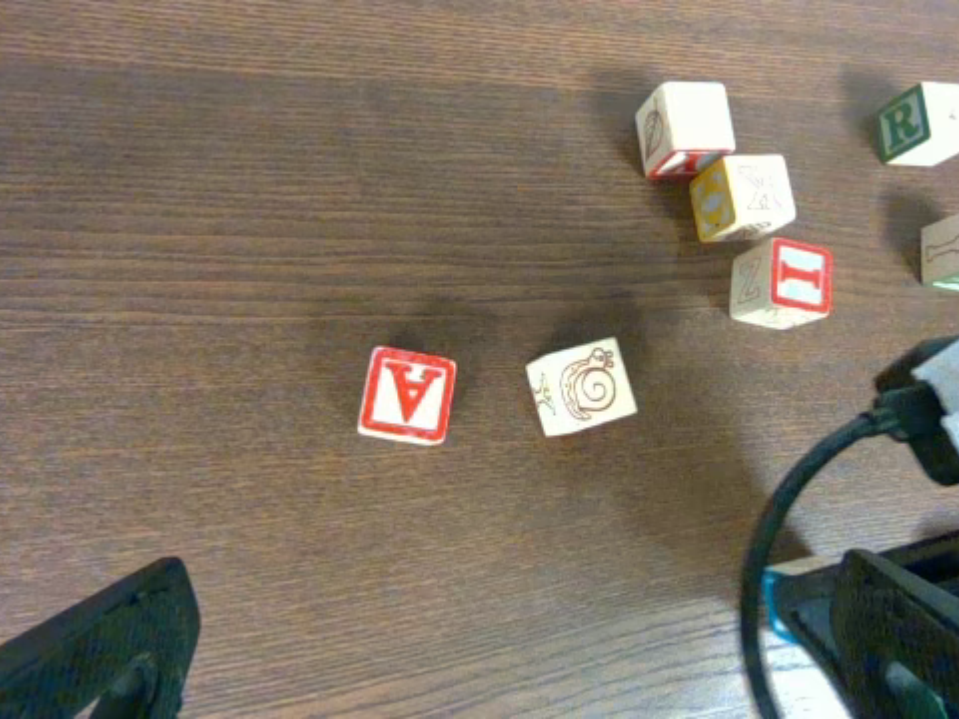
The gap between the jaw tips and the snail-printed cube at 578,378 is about 15.3 centimeters.
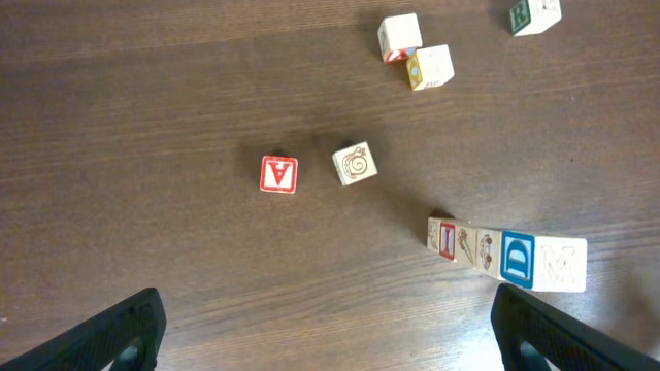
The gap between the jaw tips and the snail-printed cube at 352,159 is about 20.8 centimeters.
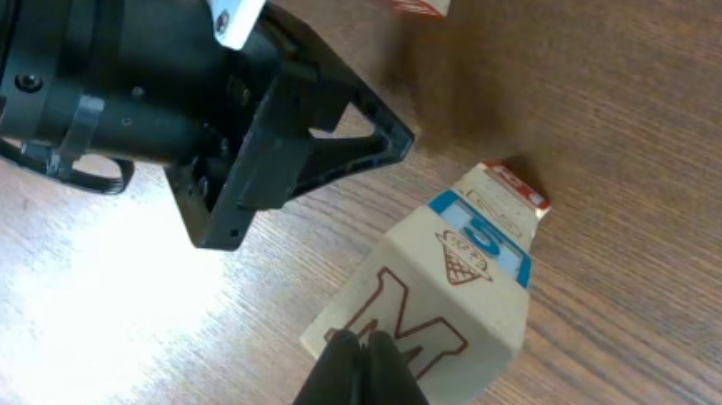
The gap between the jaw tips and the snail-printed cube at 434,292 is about 1.8 centimeters.
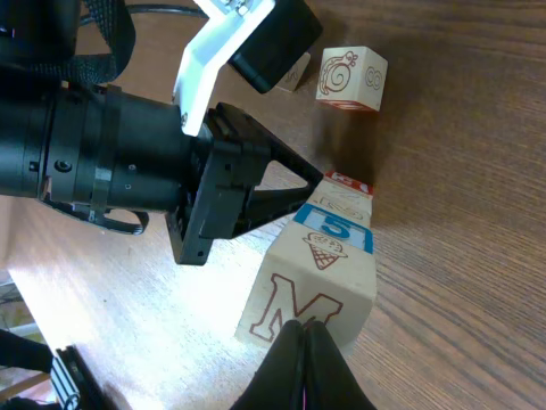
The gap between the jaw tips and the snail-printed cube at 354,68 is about 16.1 centimeters.
